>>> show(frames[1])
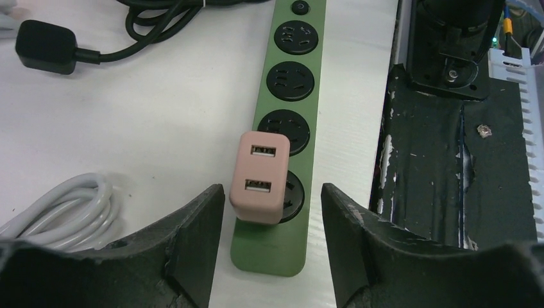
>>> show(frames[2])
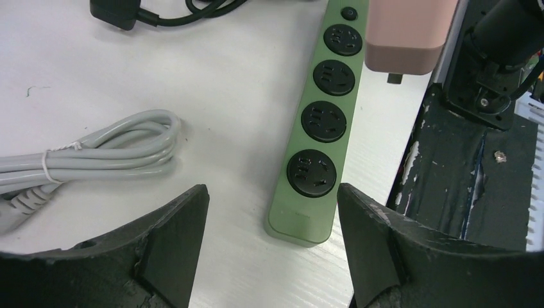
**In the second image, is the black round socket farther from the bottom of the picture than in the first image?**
no

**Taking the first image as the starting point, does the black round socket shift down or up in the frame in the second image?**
down

